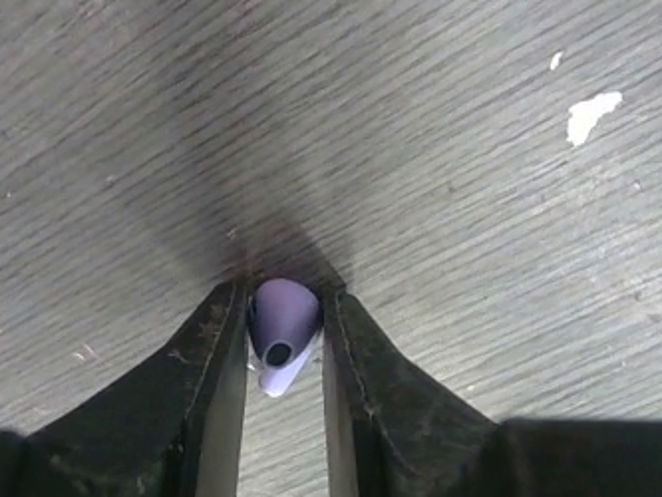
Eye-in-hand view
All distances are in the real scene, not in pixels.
| point-to-point distance the spot at (386, 74)–the spot at (279, 470) | 10.8 centimeters |
| depth at the spot at (140, 110) | 12.0 centimeters |
| the spot at (386, 74) distance from lens | 11.9 centimeters |
| the spot at (315, 364) distance from viewpoint | 16.4 centimeters |
| range the spot at (140, 110) to the spot at (315, 364) | 6.9 centimeters |
